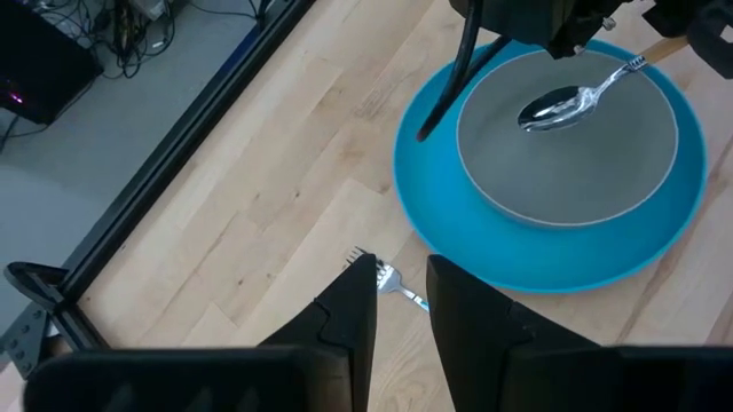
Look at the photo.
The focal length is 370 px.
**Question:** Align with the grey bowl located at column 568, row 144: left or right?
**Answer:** right

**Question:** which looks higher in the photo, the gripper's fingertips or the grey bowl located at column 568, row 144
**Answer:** the grey bowl located at column 568, row 144

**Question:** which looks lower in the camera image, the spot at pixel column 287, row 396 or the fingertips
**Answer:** the spot at pixel column 287, row 396

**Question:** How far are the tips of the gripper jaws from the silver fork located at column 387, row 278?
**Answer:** 243 millimeters

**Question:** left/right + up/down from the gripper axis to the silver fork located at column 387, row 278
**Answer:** right 6 millimeters / down 124 millimeters

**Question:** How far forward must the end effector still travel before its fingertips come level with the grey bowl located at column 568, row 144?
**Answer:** 240 millimeters

